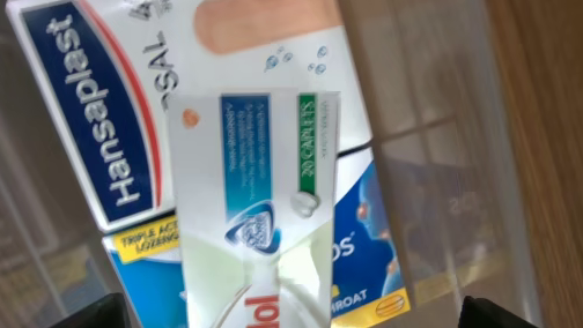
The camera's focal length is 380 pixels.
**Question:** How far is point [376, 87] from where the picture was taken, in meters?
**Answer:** 0.189 m

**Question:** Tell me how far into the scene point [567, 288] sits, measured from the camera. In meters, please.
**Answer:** 0.230 m

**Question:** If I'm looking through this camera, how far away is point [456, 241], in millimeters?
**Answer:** 208 mm

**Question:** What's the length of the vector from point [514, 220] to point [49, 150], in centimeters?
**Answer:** 24.4 cm

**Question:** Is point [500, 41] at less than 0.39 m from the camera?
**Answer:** yes

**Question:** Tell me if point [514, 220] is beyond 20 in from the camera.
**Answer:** no

